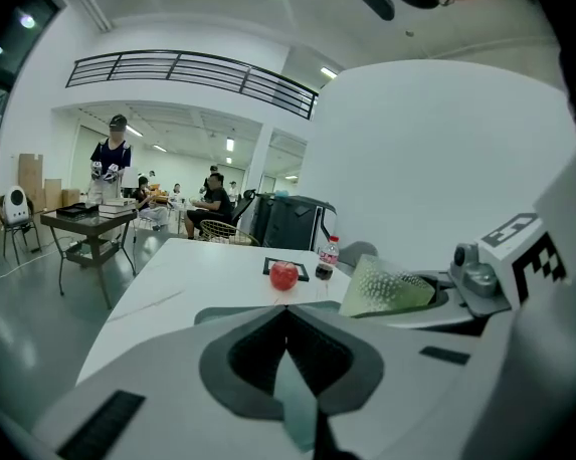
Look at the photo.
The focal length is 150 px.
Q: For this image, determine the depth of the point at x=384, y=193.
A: 1.29 m
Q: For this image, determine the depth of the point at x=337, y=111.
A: 2.03 m
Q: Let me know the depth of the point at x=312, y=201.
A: 1.44 m
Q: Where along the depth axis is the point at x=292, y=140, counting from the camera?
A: 2.97 m
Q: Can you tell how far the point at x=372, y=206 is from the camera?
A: 1.40 m
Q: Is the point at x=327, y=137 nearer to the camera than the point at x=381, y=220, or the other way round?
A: the point at x=381, y=220
